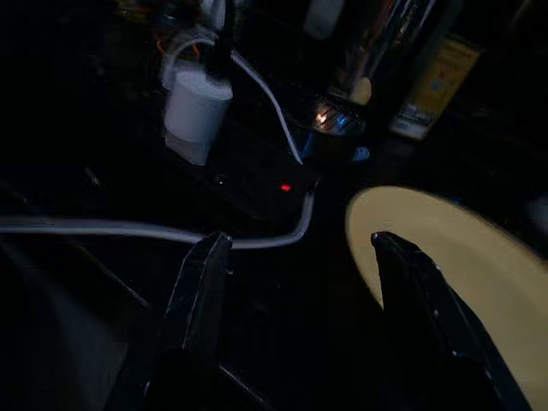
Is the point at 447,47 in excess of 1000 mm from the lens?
No
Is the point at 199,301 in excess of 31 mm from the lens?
Yes
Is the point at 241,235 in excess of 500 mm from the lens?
No
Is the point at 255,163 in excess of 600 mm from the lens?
No
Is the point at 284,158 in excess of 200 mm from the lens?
Yes
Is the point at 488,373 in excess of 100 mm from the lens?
No
